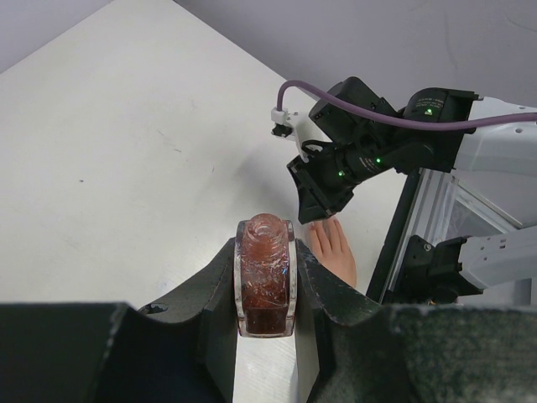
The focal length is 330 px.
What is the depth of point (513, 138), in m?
0.29
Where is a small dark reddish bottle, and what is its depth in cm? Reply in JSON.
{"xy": [265, 274], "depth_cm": 11.3}
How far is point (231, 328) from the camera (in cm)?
10.2
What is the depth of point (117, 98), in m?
0.56
